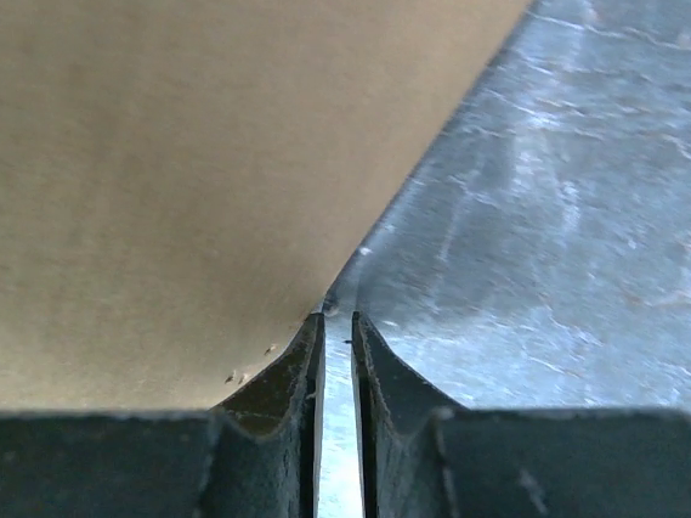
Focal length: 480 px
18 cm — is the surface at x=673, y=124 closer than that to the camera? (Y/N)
Y
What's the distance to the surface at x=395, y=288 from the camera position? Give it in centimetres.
About 14.5 cm from the camera.
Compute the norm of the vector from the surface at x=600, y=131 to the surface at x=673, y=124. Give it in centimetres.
Best guess: 1.6 cm.
